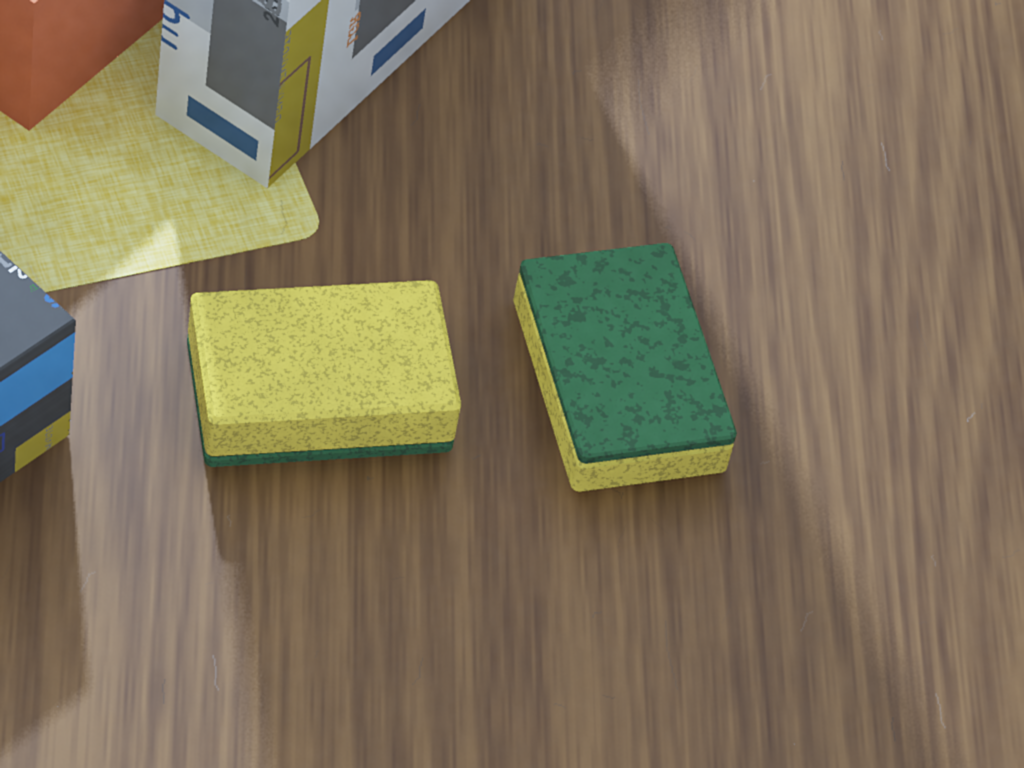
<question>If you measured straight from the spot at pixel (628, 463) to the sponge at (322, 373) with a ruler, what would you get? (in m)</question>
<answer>0.12</answer>
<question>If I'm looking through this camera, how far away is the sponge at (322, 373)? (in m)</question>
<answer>1.44</answer>
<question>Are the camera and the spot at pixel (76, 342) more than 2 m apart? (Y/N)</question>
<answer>N</answer>
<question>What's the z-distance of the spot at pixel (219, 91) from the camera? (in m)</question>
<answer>1.50</answer>
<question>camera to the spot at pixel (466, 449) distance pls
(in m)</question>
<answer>1.46</answer>
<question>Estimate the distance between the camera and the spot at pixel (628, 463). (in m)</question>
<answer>1.45</answer>
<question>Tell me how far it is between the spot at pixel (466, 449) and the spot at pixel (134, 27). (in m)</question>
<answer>0.23</answer>
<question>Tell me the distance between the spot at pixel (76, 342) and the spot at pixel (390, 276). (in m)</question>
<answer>0.13</answer>
